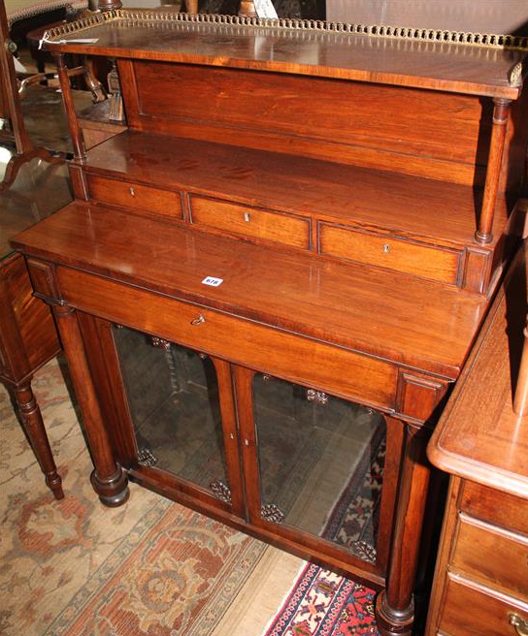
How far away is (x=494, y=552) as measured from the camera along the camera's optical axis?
113cm

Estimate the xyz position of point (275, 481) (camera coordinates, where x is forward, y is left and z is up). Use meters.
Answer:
(1.76, -0.03, -0.42)

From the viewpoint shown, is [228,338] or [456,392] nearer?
[456,392]

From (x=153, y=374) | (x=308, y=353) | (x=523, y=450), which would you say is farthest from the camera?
(x=153, y=374)

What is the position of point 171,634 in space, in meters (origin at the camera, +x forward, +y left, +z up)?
(1.77, 0.24, -0.83)

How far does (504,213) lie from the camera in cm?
143

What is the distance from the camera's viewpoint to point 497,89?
115 cm

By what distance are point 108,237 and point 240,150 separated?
1.33 ft

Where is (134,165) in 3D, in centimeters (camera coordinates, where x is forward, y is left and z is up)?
(172, 33, 39)

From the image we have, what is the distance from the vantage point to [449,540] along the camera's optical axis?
117 centimetres

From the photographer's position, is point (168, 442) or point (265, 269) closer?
point (265, 269)

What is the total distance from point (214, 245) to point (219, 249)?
25mm

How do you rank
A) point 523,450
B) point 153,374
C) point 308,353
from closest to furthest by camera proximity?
point 523,450, point 308,353, point 153,374

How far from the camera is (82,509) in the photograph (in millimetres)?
2121

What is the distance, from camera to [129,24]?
5.66ft

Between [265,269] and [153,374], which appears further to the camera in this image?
[153,374]

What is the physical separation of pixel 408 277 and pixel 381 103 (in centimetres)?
41

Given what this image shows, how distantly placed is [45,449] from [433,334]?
51.0 inches

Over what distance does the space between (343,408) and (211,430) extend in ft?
1.48

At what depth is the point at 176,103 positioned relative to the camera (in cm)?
180

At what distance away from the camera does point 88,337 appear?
1797 mm

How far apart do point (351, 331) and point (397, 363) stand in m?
0.10

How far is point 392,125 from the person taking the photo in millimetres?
1531
